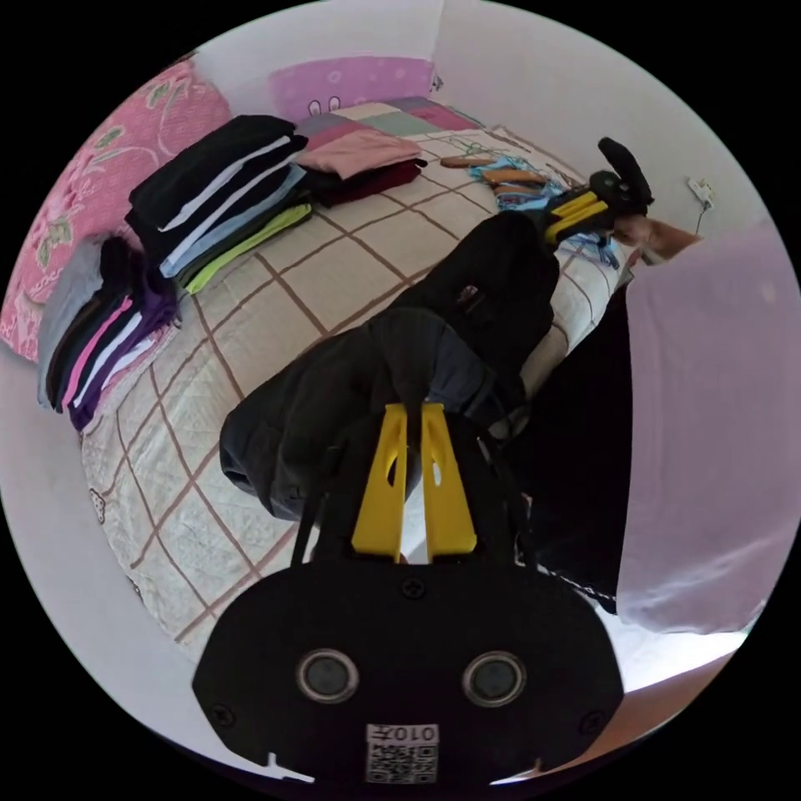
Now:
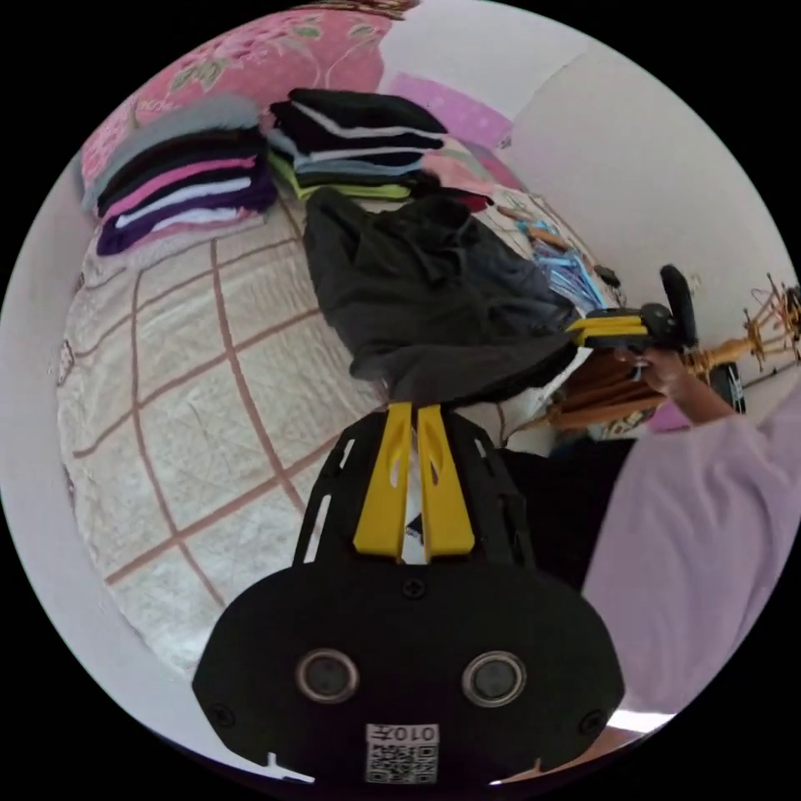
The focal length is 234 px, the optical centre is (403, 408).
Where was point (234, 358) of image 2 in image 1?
[196, 484]
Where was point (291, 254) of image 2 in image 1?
[205, 361]
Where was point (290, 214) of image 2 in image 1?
[199, 304]
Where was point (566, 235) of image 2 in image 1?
[543, 163]
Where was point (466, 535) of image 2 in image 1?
on the gripper
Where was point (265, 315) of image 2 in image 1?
[202, 439]
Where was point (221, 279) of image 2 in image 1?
[166, 411]
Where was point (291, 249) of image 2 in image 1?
[204, 354]
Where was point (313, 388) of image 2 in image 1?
[253, 499]
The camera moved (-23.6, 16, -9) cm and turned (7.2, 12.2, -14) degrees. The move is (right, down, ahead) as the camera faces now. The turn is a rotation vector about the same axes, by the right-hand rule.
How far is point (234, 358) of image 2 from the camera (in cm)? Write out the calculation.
Same point in image 1: (196, 484)
Lens distortion: too large to triangulate
Estimated depth: about 32.6 cm
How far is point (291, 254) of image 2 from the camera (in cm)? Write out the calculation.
Same point in image 1: (205, 361)
Lens distortion: too large to triangulate
Estimated depth: about 40.4 cm
